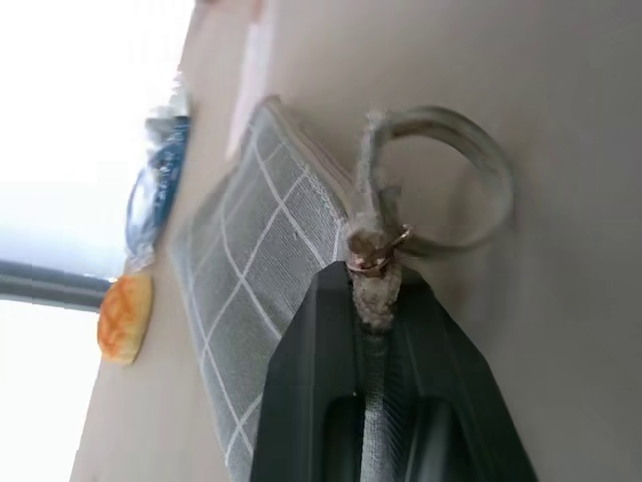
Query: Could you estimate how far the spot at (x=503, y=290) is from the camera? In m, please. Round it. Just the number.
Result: 0.10
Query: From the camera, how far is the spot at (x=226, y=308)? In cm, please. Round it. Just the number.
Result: 18
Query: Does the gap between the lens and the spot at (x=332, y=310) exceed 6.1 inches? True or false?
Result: False
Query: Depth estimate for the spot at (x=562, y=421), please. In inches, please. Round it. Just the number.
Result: 3
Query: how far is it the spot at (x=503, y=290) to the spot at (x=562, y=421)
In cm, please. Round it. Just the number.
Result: 3
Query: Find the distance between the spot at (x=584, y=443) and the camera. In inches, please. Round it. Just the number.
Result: 3
